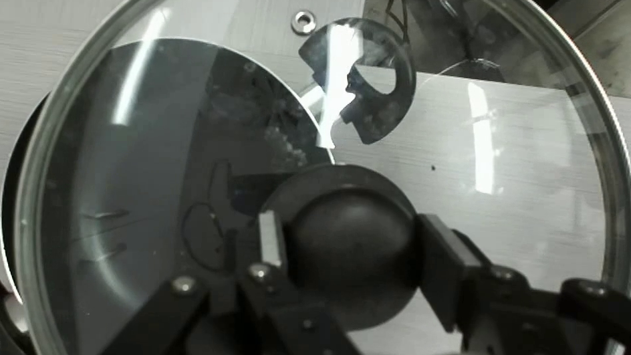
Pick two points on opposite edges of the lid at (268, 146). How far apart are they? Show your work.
Actual size ≈ 24.6 cm
Edges: (19, 189), (601, 90)
Size in pixels = √((601 - 19)² + (189 - 90)²) = 590 px
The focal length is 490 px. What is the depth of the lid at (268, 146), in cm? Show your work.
Depth = focal length · actual size / size in pixels = 490 · 24.6 / 590 = 20.4 cm
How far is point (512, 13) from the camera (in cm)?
20.8
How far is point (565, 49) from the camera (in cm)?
20.7
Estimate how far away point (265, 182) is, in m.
0.209
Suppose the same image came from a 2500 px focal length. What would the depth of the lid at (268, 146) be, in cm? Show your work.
Depth = focal length · actual size / size in pixels = 2500 · 24.6 / 590 = 104.2 cm
